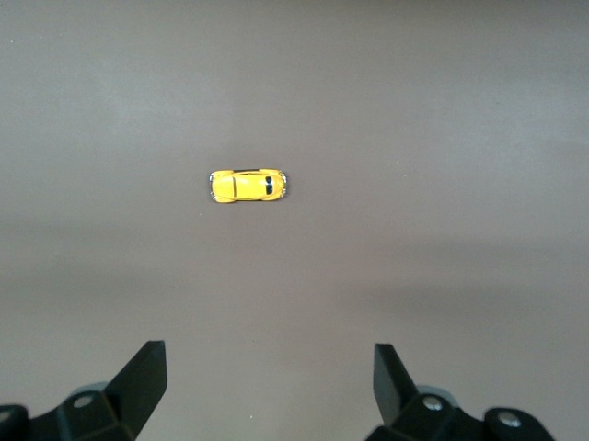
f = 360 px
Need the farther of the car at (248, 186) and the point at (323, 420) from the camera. The point at (323, 420).
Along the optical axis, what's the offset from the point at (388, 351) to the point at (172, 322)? 17.5 inches.
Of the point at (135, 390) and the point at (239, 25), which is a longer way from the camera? The point at (239, 25).
